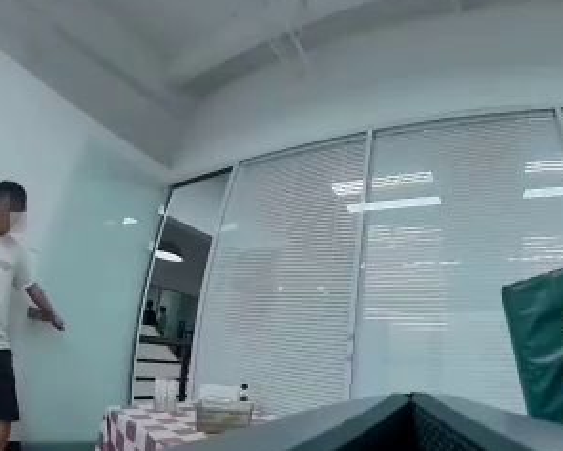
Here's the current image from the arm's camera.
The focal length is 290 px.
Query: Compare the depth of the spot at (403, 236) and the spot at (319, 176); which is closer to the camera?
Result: The spot at (403, 236)
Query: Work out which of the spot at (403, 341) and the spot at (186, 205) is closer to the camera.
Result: The spot at (403, 341)
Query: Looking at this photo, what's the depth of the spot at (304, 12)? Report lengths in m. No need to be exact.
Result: About 2.0 metres
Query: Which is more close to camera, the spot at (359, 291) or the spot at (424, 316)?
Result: The spot at (424, 316)
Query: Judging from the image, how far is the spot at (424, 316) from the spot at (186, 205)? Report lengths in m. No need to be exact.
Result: About 2.5 metres
